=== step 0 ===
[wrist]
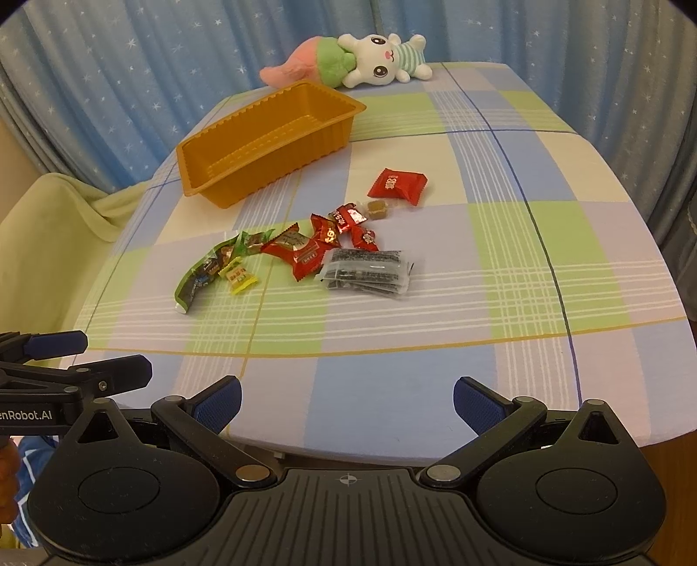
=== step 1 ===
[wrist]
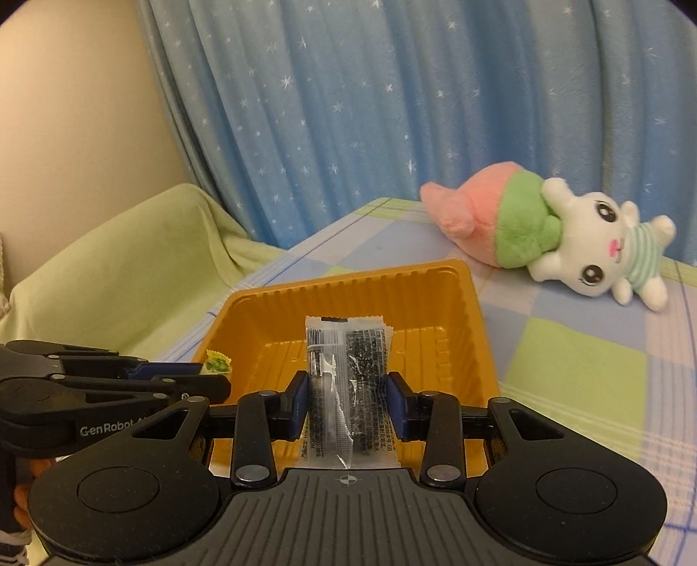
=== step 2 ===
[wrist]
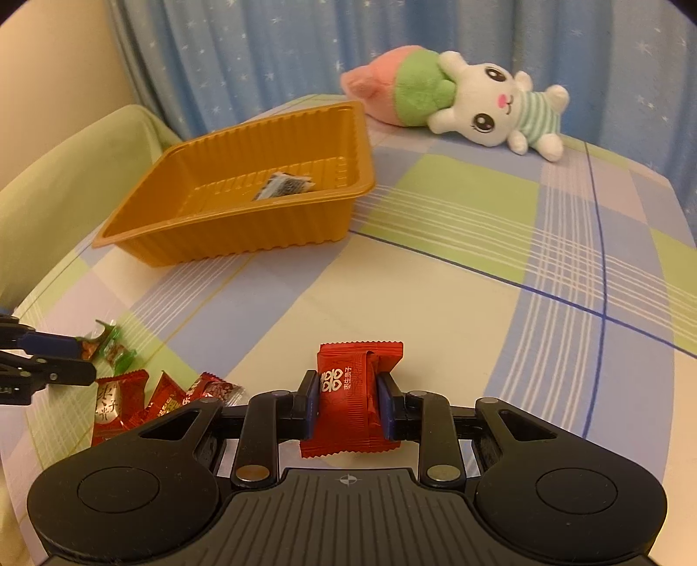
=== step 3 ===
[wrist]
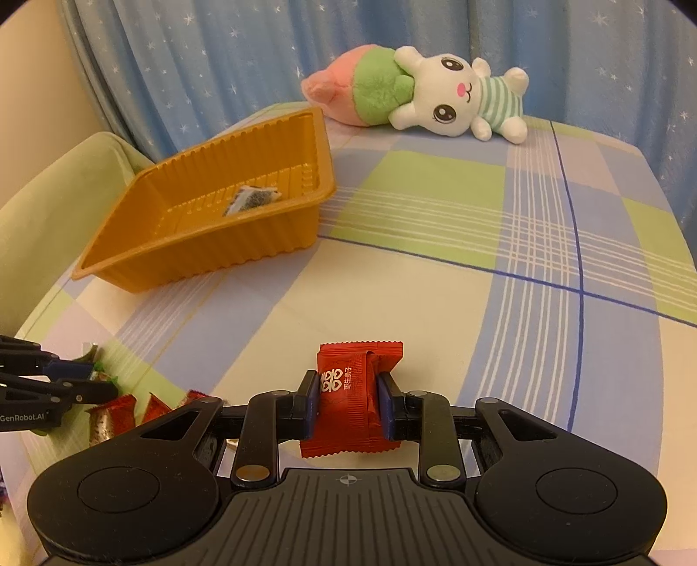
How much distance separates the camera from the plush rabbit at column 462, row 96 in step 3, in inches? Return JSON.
{"result_in": 13}
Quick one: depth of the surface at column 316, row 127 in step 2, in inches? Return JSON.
{"result_in": 14}
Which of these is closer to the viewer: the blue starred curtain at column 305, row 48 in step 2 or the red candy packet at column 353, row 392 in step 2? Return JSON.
{"result": "red candy packet"}
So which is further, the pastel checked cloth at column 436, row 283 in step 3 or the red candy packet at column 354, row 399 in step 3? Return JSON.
{"result": "pastel checked cloth"}
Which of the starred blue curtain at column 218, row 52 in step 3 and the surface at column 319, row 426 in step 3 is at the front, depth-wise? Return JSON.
{"result": "surface at column 319, row 426 in step 3"}
